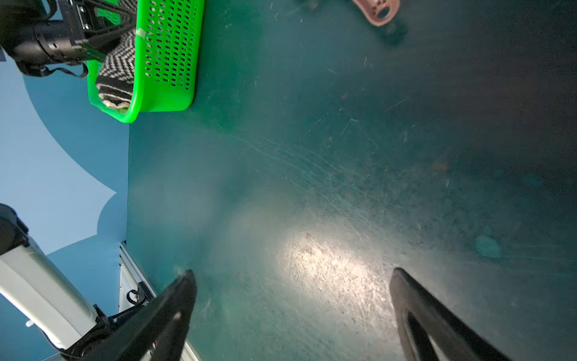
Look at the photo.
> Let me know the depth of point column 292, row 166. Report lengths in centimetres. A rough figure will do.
about 23 cm
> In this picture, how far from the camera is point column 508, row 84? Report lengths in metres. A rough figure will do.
about 0.13 m
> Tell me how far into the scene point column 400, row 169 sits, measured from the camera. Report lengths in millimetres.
about 164 mm
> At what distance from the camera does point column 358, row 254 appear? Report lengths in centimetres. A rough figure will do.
about 19 cm
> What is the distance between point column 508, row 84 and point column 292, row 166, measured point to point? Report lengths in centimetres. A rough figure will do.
about 17 cm
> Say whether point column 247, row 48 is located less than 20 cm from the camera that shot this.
no
